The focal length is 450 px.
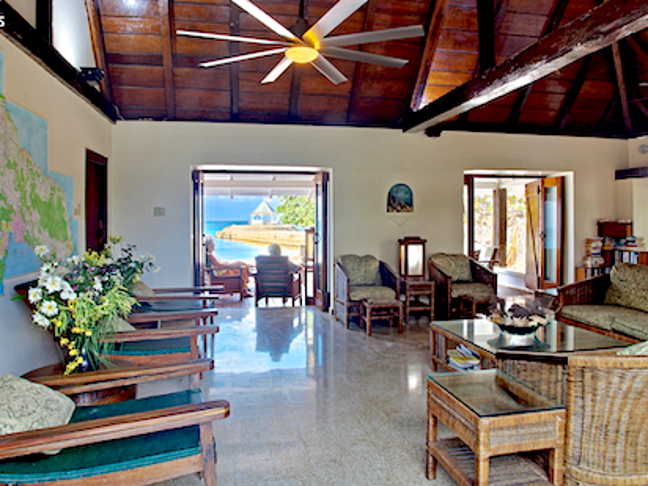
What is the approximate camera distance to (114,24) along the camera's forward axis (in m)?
5.31

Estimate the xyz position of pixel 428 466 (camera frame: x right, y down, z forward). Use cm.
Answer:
(54, 116, 236)

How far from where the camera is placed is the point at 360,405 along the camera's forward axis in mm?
3362

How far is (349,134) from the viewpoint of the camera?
666 centimetres

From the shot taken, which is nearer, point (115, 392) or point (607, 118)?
point (115, 392)

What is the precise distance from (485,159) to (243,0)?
16.6 feet

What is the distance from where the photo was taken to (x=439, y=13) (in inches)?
211

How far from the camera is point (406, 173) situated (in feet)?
22.4

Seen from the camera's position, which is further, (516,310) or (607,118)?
(607,118)

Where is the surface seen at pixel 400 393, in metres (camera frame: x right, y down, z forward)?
(0.60, 1.19, 3.58)

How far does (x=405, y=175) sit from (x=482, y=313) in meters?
2.30

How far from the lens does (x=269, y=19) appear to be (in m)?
3.05

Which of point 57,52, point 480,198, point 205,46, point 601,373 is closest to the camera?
point 601,373

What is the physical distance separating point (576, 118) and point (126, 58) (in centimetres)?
670

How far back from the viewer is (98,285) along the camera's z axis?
260 cm

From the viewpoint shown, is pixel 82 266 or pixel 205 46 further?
pixel 205 46

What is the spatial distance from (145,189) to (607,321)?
225 inches

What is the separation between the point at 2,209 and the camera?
114 inches

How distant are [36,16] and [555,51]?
409 cm

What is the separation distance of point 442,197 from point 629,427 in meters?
5.32

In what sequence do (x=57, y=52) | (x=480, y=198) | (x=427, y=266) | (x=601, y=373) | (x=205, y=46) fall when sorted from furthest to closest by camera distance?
(x=480, y=198) > (x=427, y=266) > (x=205, y=46) > (x=57, y=52) > (x=601, y=373)

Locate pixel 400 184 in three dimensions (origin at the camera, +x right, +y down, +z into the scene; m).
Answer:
(1.15, -0.88, 6.79)

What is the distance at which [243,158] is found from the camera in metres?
6.40
